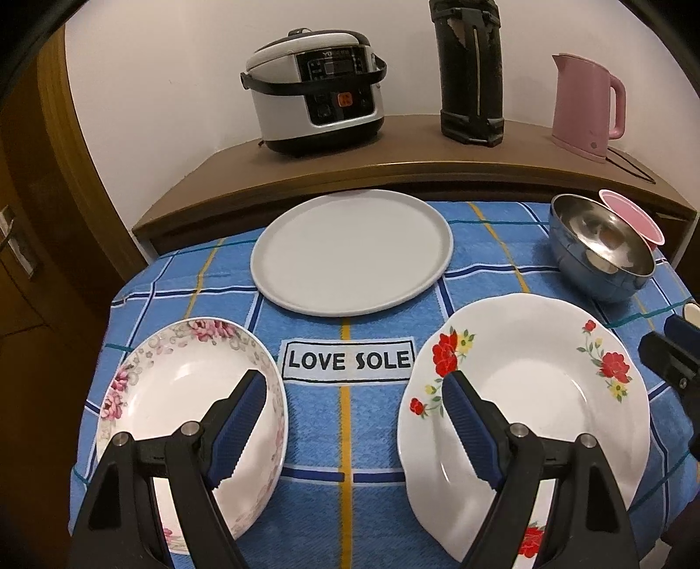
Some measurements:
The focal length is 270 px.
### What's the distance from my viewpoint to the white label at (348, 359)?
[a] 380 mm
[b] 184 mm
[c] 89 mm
b

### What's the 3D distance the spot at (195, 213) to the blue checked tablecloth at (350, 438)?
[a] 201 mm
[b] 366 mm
b

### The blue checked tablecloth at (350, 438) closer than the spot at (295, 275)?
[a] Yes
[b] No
a

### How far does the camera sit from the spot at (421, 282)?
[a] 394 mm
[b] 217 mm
b

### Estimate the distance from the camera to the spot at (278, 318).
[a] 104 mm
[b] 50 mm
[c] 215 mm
c

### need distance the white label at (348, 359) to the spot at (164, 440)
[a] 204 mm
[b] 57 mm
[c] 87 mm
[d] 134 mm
d

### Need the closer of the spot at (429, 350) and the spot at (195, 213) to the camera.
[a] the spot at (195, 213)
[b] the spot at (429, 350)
b

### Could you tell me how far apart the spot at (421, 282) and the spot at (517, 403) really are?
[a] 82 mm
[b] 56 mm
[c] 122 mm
c

